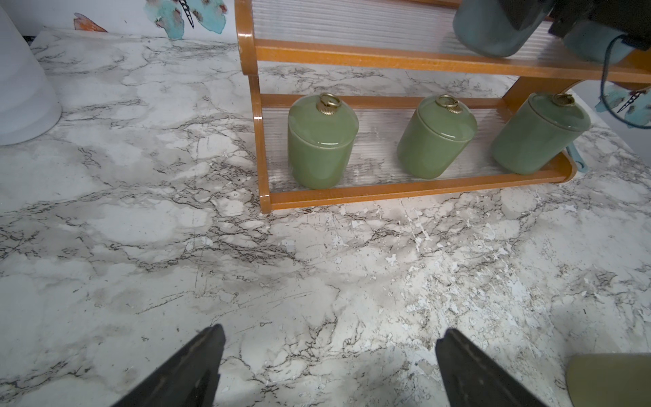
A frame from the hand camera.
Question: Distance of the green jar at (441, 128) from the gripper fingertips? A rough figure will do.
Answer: 0.25 metres

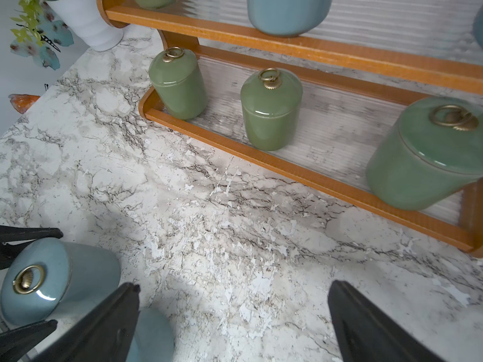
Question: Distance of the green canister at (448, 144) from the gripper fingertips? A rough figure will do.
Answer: 0.20 metres

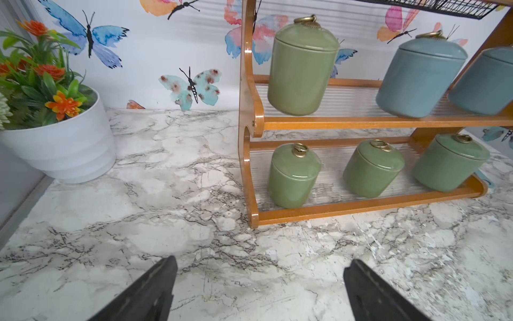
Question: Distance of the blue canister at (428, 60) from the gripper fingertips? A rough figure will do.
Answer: 0.28 metres

